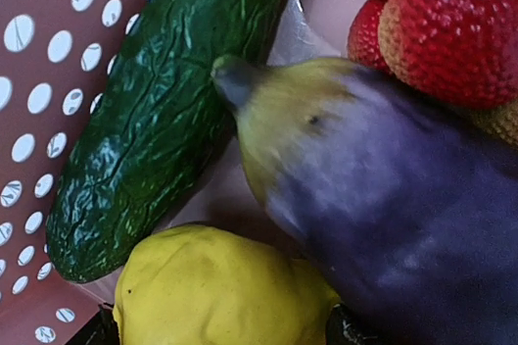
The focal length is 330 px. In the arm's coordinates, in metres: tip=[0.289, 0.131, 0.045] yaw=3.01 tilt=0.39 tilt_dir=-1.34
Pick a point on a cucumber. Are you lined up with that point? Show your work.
Cucumber: at (144, 148)
Going straight down, the gripper lands at: (221, 324)
Gap right in the image ~ -0.020 m
Gap up in the image ~ 0.054 m
Image right, in the arm's axes = (cos(yaw), sin(yaw)) = (cos(3.01), sin(3.01)) = (-0.991, 0.131)
Image up, in the arm's axes = (-sin(yaw), cos(yaw)) = (-0.131, -0.991)
Move = gap right * image right + gap up * image up = -0.020 * (-0.991, 0.131) + 0.054 * (-0.131, -0.991) = (0.013, -0.056) m
Goal = tip + move = (0.289, 0.131) + (0.013, -0.056) = (0.302, 0.075) m
Length of the move = sqrt(0.013**2 + (-0.056)**2) = 0.057 m
Lined up (within 0.02 m)? 0.057 >= 0.02, so no
